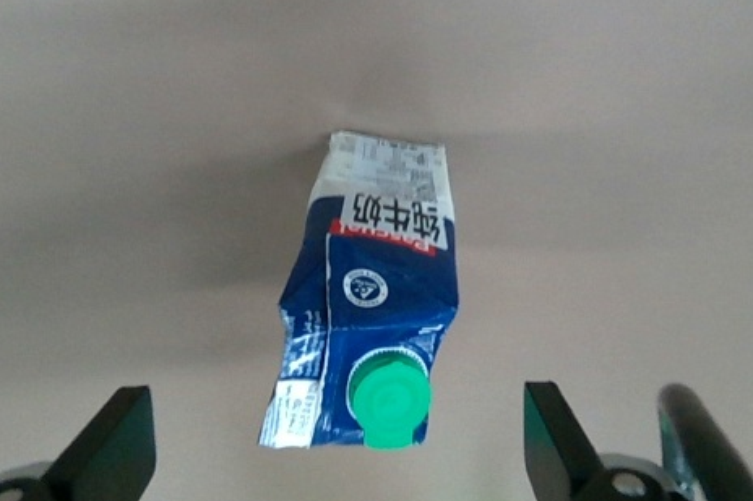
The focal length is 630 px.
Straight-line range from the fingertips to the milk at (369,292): 78 mm.
